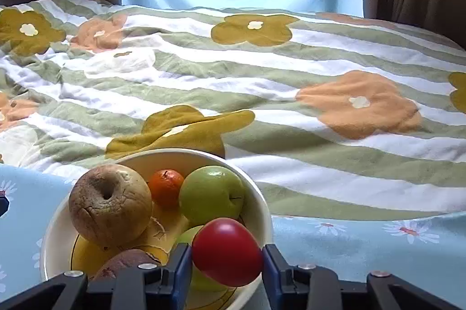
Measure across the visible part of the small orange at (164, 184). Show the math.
Physical span ≈ 3.6 cm
Edges: (159, 206), (168, 169)
Apparent span = √((168 − 159)² + (206 − 169)²) = 38 px
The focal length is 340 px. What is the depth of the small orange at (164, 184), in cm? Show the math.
Distance from the camera = focal length × physical span ÷ apparent span = 340 × 3.6 ÷ 38 = 32.2 cm
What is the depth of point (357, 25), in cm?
99.1
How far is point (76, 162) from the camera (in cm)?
66.5
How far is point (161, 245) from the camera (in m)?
0.292
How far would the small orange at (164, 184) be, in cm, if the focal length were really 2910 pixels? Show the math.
Distance from the camera = focal length × physical span ÷ apparent span = 2910 × 3.6 ÷ 38 = 275.7 cm
